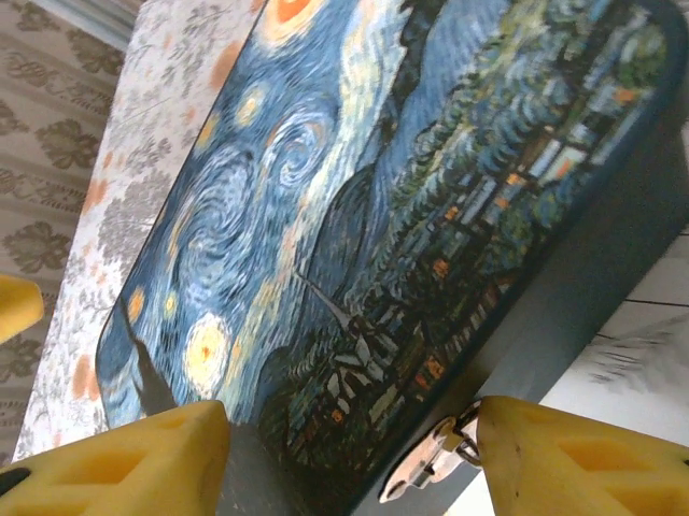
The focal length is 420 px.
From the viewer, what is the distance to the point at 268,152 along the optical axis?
0.387 feet

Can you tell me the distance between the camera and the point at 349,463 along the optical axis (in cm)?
7.8

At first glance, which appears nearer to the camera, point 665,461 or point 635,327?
point 665,461

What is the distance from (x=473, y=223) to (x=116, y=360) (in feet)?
0.475

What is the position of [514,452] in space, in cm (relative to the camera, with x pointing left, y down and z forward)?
(-3.0, 3.5, 7.5)

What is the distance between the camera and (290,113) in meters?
0.115

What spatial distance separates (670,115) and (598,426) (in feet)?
0.173

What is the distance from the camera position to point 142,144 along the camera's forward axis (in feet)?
1.347

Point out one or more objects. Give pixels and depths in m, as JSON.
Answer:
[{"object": "small metal latch", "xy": [433, 464], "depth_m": 0.090}]

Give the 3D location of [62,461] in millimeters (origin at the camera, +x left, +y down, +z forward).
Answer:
(45, 32, 66)

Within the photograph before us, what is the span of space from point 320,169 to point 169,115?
33.7 cm

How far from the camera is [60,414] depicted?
400 mm

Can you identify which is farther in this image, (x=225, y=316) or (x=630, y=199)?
(x=225, y=316)

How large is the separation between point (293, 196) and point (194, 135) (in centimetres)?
26.6

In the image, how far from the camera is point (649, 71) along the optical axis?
0.060 m

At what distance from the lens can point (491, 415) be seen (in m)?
0.085

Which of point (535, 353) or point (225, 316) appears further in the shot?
point (225, 316)

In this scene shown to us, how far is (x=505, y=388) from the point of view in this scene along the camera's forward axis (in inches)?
3.68
